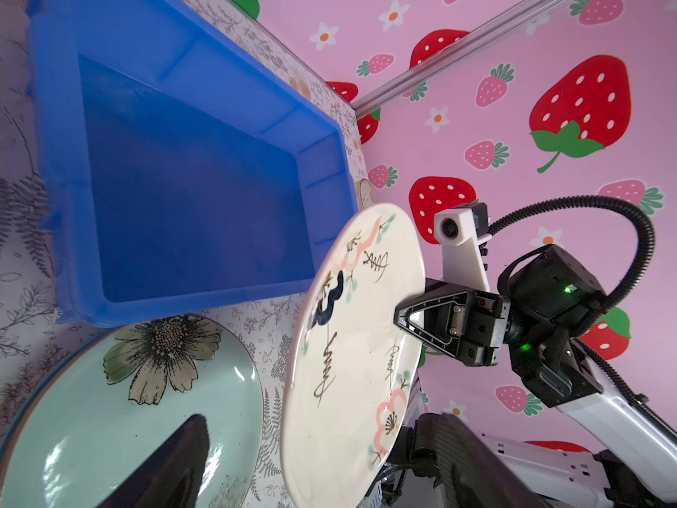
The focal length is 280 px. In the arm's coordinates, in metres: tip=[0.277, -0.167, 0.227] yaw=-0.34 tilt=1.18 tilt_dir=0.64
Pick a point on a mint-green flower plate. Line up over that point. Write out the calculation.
Mint-green flower plate: at (83, 434)
Where the gripper would land: (90, 415)
Error right in the image: about 0.000 m
Error up in the image: about -0.012 m
Image right, in the arm's axes = (cos(yaw), sin(yaw)) = (cos(-0.34), sin(-0.34)) = (0.943, -0.333)
Image up, in the arm's axes = (-sin(yaw), cos(yaw)) = (0.333, 0.943)
Move = error right * image right + error up * image up = 0.000 * (0.943, -0.333) + (-0.012) * (0.333, 0.943) = (-0.004, -0.011) m
New position = tip + move = (0.277, -0.167) + (-0.004, -0.011) = (0.273, -0.178) m
Distance to move = sqrt((-0.004)^2 + (-0.011)^2) = 0.012 m
Already lined up (within 0.02 m)? 0.012 < 0.02, so yes
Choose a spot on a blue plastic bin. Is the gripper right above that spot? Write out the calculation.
Blue plastic bin: at (194, 164)
Where the gripper would land: (90, 415)
Error right in the image: about 0.036 m
Error up in the image: about 0.243 m
Image right, in the arm's axes = (cos(yaw), sin(yaw)) = (cos(-0.34), sin(-0.34)) = (0.943, -0.333)
Image up, in the arm's axes = (-sin(yaw), cos(yaw)) = (0.333, 0.943)
Move = error right * image right + error up * image up = 0.036 * (0.943, -0.333) + 0.243 * (0.333, 0.943) = (0.115, 0.217) m
New position = tip + move = (0.277, -0.167) + (0.115, 0.217) = (0.392, 0.050) m
Distance to move = sqrt(0.115^2 + 0.217^2) = 0.246 m
Lined up (within 0.02 m)? 0.246 >= 0.02, so no
